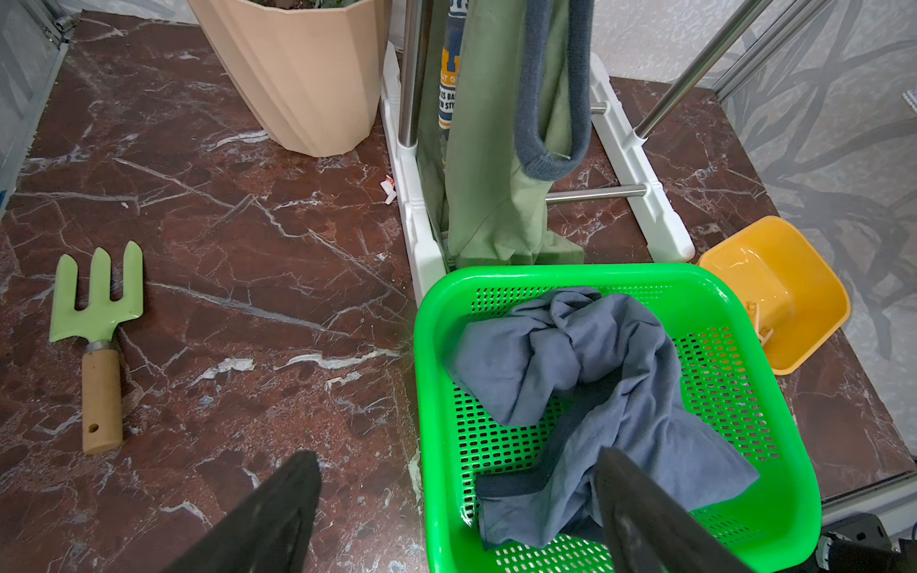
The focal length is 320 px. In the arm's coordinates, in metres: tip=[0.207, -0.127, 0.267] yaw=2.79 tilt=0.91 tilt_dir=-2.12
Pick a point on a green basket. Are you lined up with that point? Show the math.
Green basket: pixel (765, 524)
Going straight down, the gripper lands at: (395, 445)
Gap right in the picture ~ 0.344 m
Gap up in the picture ~ -0.066 m
Picture right, in the arm's axes = (cos(yaw), sin(yaw)) = (cos(2.79), sin(2.79)) = (-0.939, 0.344)
Picture up, in the arm's axes = (-sin(yaw), cos(yaw)) = (-0.344, -0.939)
Move = gap right * picture right + gap up * picture up = 0.344 * (-0.939, 0.344) + (-0.066) * (-0.344, -0.939) = (-0.300, 0.180) m
Goal = tip + move = (0.207, -0.127) + (-0.300, 0.180) = (-0.093, 0.053) m
Distance to move = sqrt((-0.300)**2 + 0.180**2) = 0.350 m
Lined up (within 0.02 m)? 0.350 >= 0.02, so no
